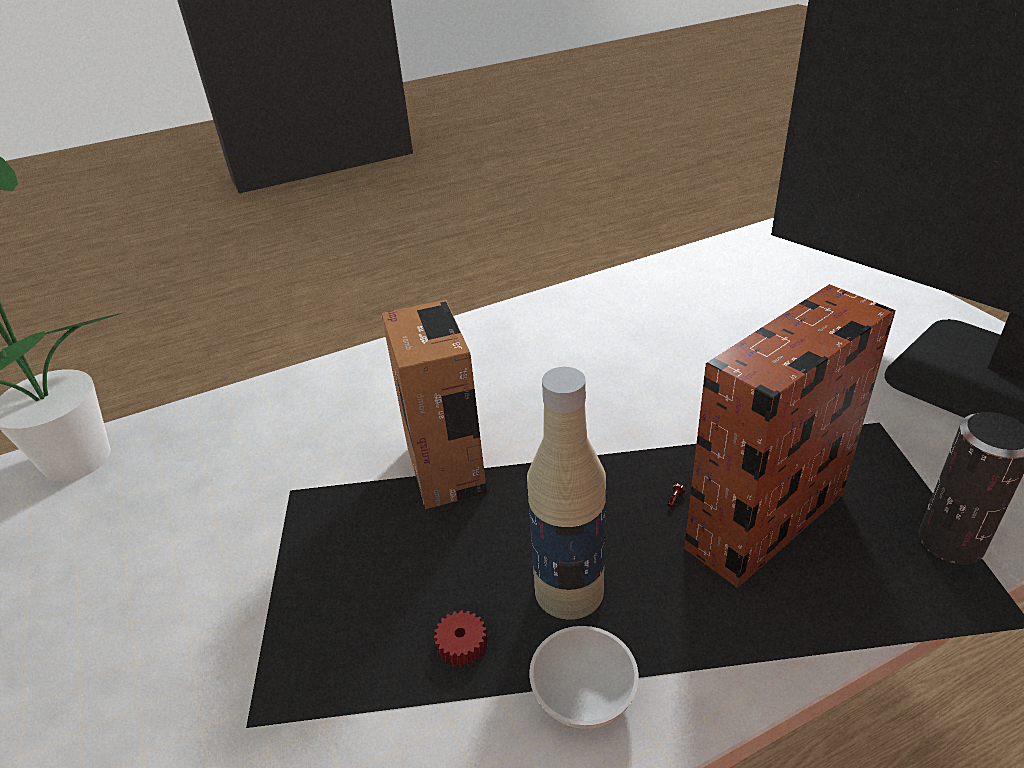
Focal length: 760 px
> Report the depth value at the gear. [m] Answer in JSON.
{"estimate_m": 0.611}
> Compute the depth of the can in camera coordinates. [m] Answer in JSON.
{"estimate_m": 0.602}
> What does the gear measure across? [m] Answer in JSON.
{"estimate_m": 0.042}
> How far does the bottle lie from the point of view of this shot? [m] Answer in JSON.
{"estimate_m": 0.553}
